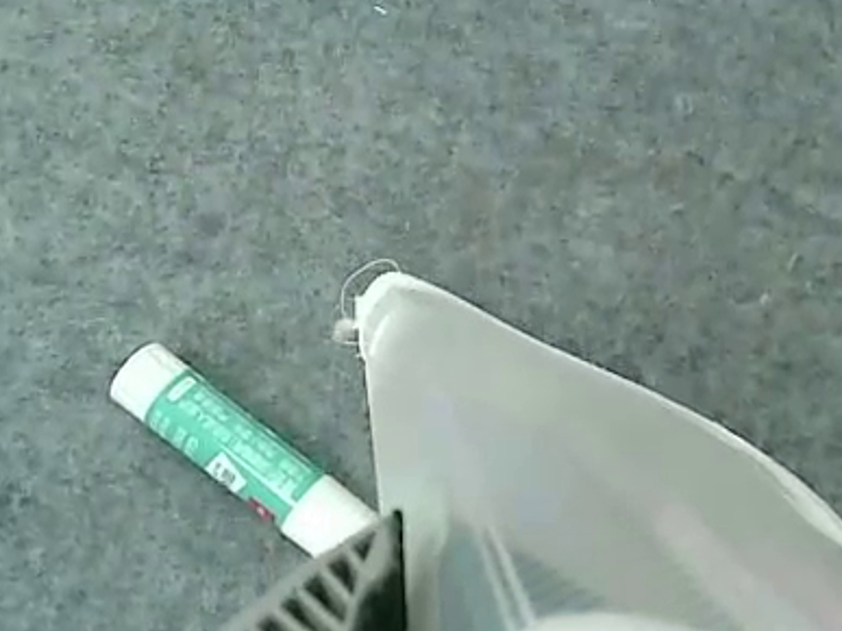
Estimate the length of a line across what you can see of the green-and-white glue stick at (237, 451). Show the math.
Actual size ≈ 2.0 cm
Edges: (216, 479), (260, 423)
Apparent size = √((260 − 216)² + (479 − 423)²) = 71 px
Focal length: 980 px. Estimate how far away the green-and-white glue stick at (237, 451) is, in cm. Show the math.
Depth = focal length × actual size ÷ apparent size = 980 × 2.0 ÷ 71 = 27.6 cm
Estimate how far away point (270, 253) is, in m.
0.30
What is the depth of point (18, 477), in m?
0.28
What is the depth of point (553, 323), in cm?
31.3
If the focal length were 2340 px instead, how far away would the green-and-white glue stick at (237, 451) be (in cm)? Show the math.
Depth = focal length × actual size ÷ apparent size = 2340 × 2.0 ÷ 71 = 65.9 cm
